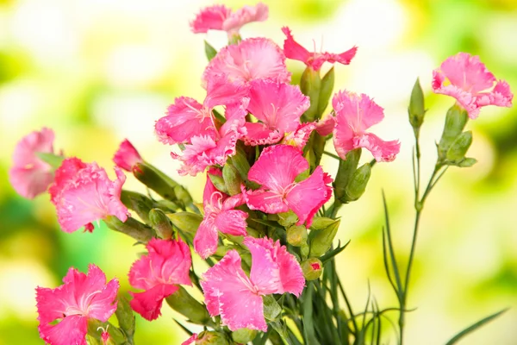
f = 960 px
the unopened bud at pixel (188, 306) breadth: 0.009 metres
the carnation with ruffled petals at pixel (252, 288) breadth: 0.041 metres
the green flower bud at pixel (416, 106) breadth: 0.007 metres
the green flower bud at pixel (416, 106) span: 0.025 metres
